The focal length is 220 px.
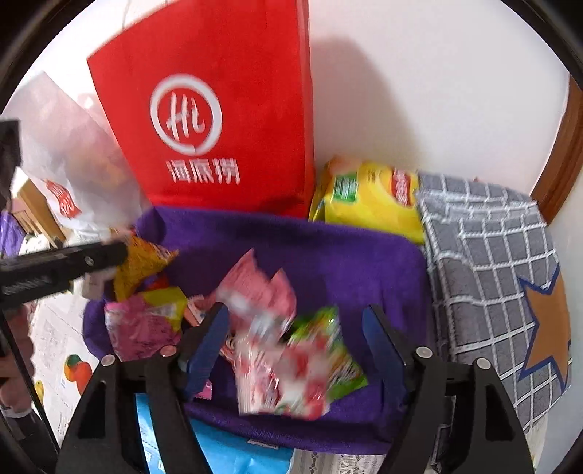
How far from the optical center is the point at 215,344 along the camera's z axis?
0.293ft

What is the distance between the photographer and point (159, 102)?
14.7 cm

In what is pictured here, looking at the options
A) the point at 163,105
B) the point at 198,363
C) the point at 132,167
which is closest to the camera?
the point at 198,363

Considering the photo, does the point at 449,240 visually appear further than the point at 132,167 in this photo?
No

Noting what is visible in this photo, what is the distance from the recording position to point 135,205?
27.5 cm

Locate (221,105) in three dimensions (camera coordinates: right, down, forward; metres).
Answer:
(-0.061, -0.118, 0.151)

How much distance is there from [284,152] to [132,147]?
186 millimetres

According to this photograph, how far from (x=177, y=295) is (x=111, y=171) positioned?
0.229 meters

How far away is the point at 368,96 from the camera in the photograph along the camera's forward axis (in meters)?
0.229

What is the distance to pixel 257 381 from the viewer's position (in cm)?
13.8

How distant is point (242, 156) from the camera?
192 millimetres

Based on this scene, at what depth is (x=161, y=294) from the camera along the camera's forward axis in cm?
16.2

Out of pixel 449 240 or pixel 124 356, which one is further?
pixel 449 240

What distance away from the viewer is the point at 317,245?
241mm

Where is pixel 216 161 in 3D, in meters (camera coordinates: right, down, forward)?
(-0.079, -0.085, 0.200)

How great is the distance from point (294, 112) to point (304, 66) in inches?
1.52

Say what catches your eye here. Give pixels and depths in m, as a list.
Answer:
- purple bin [328,255]: 0.238 m
- red-and-white snack packet [288,376]: 0.133 m
- yellow packet [368,198]: 0.241 m

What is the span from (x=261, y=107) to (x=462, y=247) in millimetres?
246
